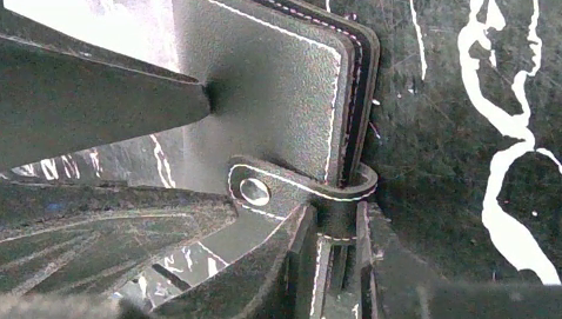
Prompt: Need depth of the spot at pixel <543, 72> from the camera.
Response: I'd estimate 4.0 inches.

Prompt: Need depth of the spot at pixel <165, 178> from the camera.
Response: I'd estimate 10.1 inches.

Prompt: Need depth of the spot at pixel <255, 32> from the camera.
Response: I'd estimate 5.7 inches.

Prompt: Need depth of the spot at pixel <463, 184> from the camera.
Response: I'd estimate 5.0 inches.

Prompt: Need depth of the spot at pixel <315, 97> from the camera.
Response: I'd estimate 5.4 inches.

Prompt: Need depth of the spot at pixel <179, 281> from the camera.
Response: I'd estimate 11.7 inches.

